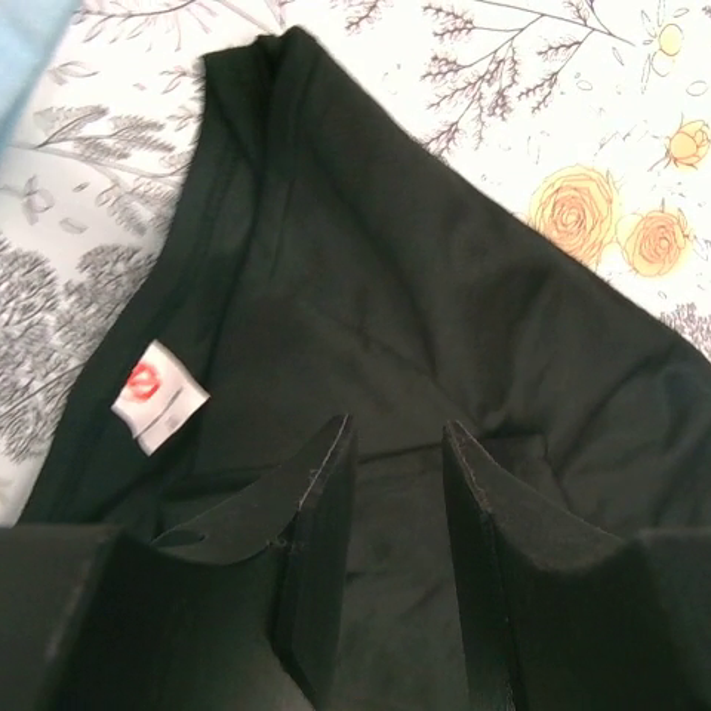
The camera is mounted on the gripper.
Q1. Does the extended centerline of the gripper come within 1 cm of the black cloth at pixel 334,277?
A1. No.

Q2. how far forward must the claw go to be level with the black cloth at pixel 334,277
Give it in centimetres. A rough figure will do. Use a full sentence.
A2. Counting only the direction the gripper points, the black cloth at pixel 334,277 is ahead of the jaw tips by 7 cm.

